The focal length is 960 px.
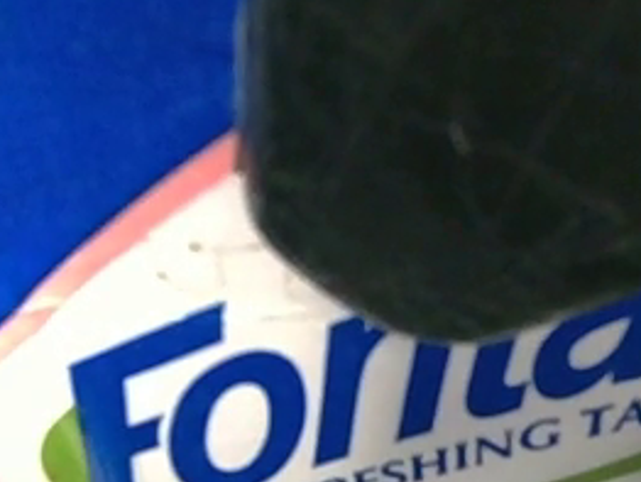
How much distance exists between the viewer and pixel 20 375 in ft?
0.194

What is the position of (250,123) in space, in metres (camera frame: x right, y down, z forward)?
(-0.003, -0.005, 0.046)

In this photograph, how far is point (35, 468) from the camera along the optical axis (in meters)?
0.066

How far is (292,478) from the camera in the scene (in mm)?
63

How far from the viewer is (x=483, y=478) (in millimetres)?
65

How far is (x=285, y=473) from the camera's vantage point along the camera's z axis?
6.3cm

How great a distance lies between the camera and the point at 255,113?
45mm

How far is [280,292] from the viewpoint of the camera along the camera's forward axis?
0.169 ft

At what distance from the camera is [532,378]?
0.180ft

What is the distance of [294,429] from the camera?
0.060 meters
